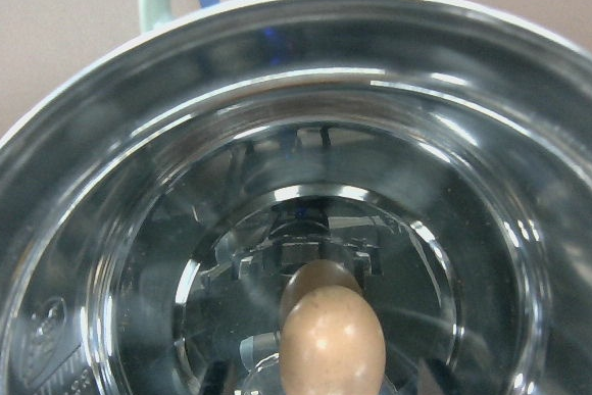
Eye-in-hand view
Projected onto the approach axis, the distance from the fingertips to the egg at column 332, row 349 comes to 0.6 in.
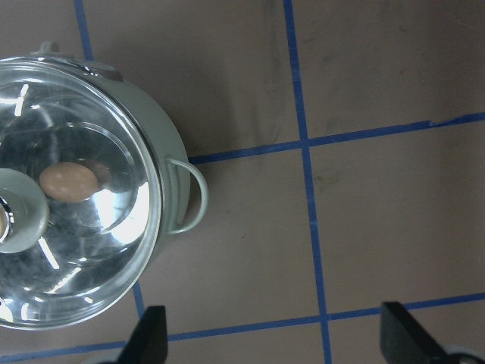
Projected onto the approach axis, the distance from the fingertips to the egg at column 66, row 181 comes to 8.5 in.
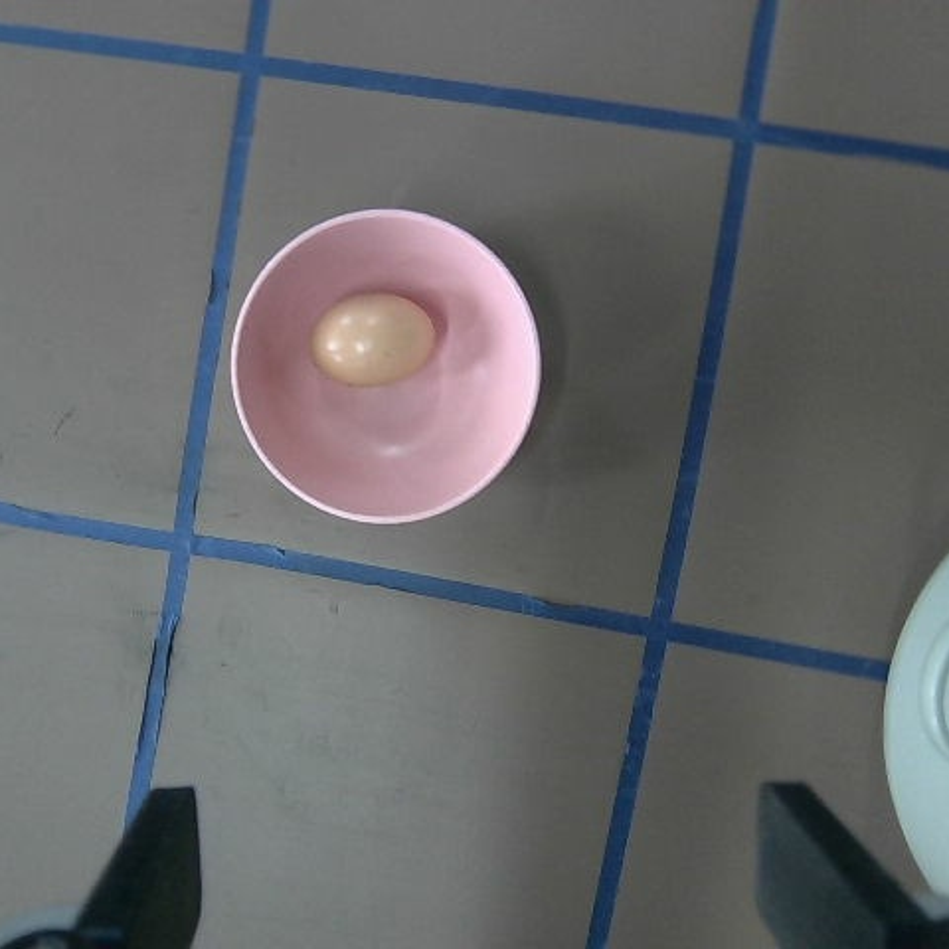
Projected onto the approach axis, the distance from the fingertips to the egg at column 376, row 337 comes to 10.5 in.
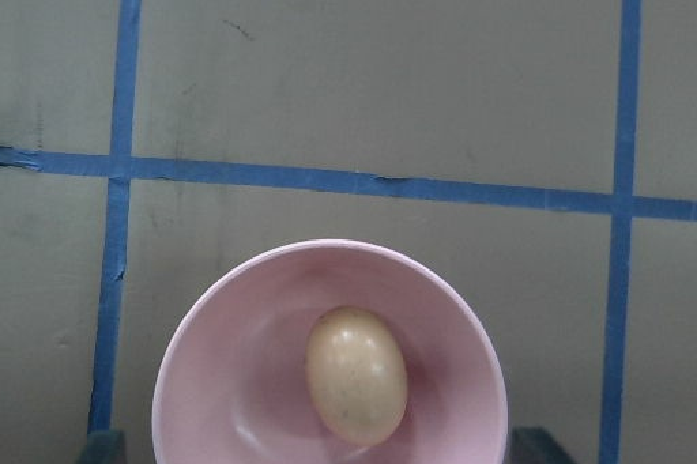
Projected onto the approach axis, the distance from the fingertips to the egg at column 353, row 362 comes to 3.9 in.
